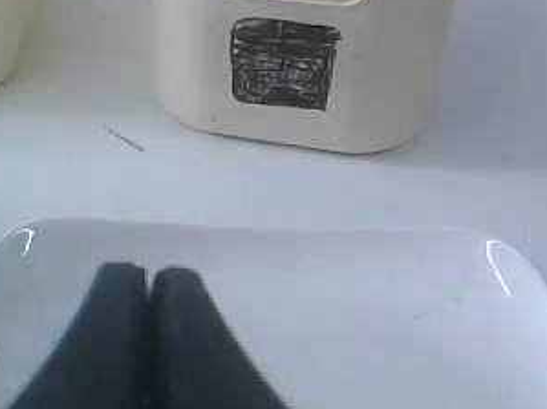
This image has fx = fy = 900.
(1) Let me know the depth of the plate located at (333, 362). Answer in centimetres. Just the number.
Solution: 39.4
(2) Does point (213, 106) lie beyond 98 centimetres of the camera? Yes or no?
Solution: no
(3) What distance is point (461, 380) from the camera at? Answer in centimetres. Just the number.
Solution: 39.3
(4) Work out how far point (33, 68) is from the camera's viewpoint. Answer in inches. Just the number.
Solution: 23.3
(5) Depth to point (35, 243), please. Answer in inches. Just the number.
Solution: 16.5
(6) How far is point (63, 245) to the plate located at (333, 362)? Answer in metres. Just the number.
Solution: 0.133
